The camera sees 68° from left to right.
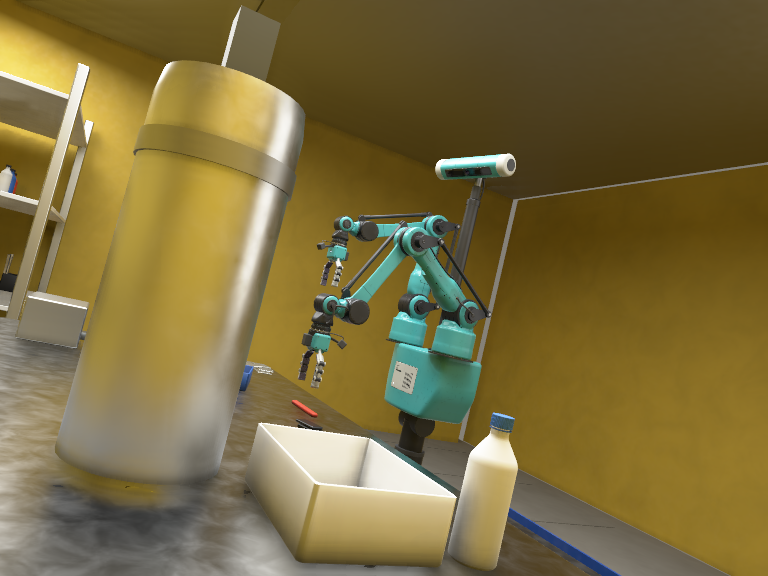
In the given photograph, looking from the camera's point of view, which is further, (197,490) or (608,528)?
(608,528)

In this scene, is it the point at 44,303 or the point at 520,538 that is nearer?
the point at 520,538

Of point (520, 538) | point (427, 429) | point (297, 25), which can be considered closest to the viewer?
point (520, 538)

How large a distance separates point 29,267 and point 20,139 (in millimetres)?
2050

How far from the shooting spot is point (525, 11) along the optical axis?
3.27 m

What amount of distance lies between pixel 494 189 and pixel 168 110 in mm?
6363

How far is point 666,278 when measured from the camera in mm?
5233

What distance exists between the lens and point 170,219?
86.0cm

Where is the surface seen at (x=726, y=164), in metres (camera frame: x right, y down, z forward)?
(2.789, -1.006, 4.657)

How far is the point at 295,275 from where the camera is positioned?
599.4 centimetres

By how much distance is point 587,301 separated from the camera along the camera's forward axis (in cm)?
600.1

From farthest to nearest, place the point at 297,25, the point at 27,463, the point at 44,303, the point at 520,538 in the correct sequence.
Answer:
1. the point at 297,25
2. the point at 44,303
3. the point at 520,538
4. the point at 27,463

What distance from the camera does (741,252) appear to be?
4.67m

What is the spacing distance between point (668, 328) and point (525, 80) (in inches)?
102.21

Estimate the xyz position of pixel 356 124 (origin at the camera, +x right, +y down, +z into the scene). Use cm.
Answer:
(-28.1, -166.8, 583.6)

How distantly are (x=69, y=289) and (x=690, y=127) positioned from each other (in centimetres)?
525.2

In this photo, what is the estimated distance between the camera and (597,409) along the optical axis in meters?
5.55

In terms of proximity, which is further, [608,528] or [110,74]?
[110,74]

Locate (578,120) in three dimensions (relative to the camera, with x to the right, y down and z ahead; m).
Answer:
(1.533, -1.320, 4.509)

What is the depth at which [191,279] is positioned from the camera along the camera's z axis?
863 millimetres

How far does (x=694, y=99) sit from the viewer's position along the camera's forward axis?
3778 mm

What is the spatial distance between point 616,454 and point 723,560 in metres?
1.19

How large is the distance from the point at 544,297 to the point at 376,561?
20.117ft
